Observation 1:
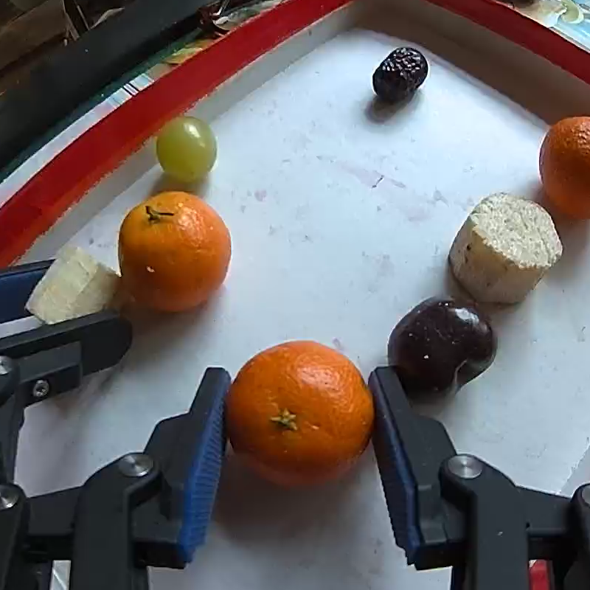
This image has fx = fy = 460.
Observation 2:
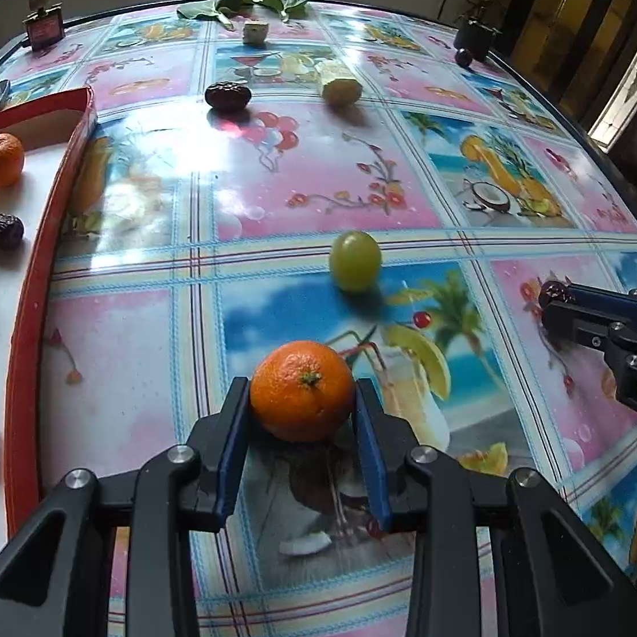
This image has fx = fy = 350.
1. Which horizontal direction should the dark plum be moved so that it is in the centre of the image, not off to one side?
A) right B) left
B) left
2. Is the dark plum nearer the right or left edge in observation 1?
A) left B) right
B) right
